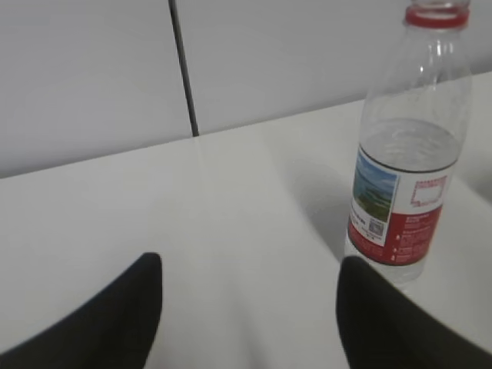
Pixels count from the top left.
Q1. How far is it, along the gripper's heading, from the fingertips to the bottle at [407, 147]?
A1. Approximately 4.5 in

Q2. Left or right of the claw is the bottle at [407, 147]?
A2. Right

